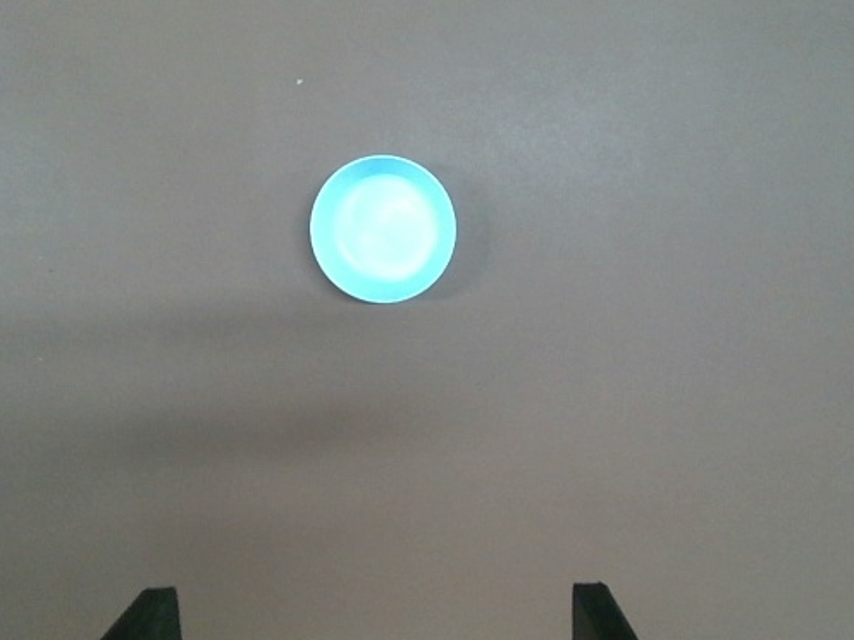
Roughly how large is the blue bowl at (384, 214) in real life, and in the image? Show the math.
Real size: about 12.0 cm
Opposite edges: (383, 155), (383, 301)
Size in pixels = 301 - 155 = 146 px
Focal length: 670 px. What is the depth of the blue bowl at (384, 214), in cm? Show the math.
Distance from the camera = focal length * real size / size in pixels = 670 * 12.0 / 146 = 55.1 cm
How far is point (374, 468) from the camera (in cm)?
62.7
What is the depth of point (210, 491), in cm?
63.1
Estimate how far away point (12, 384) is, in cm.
61.1
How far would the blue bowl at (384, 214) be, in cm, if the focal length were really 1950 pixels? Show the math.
Distance from the camera = focal length * real size / size in pixels = 1950 * 12.0 / 146 = 160.3 cm
